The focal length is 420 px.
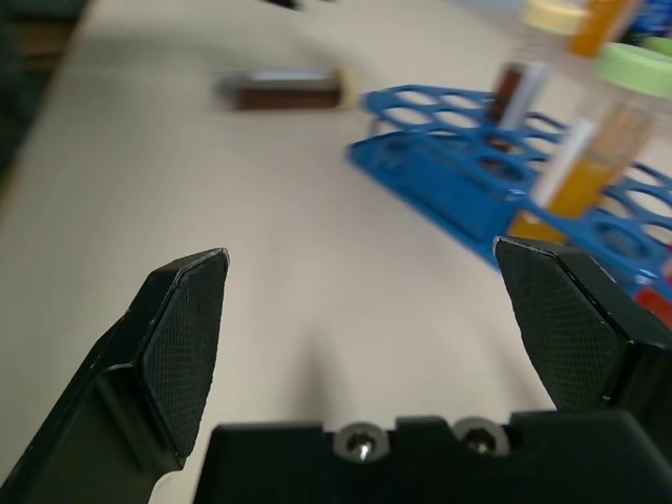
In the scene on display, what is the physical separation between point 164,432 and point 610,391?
2.81 inches

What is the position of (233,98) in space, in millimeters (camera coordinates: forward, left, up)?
(300, 72, 111)

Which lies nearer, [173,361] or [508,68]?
[173,361]

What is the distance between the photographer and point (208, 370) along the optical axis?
0.287 ft

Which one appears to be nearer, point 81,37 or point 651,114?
point 651,114

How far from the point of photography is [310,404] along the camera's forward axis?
161 mm

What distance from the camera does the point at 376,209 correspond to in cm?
26.2

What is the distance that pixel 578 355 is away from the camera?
72 millimetres

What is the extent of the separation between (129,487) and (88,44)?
0.385m

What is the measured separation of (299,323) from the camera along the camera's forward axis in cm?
18.7

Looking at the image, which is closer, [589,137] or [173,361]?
[173,361]

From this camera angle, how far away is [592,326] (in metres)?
0.068

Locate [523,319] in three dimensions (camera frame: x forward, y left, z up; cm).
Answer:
(9.3, -4.2, -1.5)

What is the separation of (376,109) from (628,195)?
0.524 ft

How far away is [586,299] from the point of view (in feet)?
0.231

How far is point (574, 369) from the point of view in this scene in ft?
0.242

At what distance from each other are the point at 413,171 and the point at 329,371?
0.465 feet
